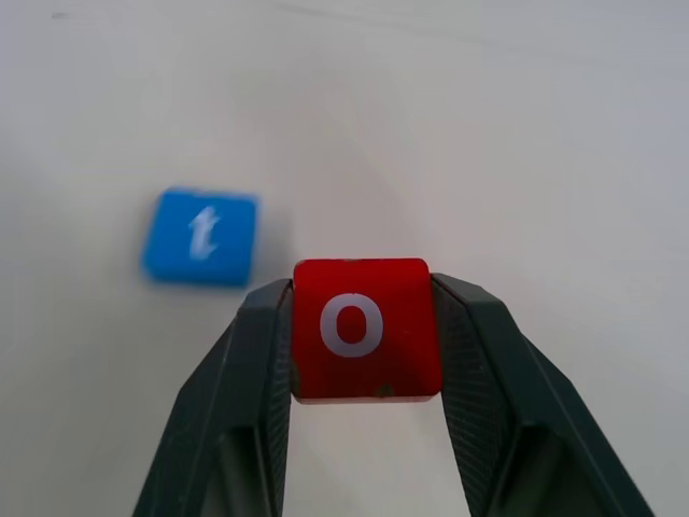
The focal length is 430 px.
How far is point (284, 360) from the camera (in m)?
0.080
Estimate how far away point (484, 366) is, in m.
0.065
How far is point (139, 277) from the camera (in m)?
0.131
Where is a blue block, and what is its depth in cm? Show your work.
Location: (201, 234)
Endpoints: (150, 232), (253, 243)
Size in pixels = sqrt((253 - 150)^2 + (243 - 232)^2) = 104 px
Physical size ≈ 3.3 cm
Depth = focal length * physical size / size in pixels = 430 * 3.3 / 104 = 13.6 cm
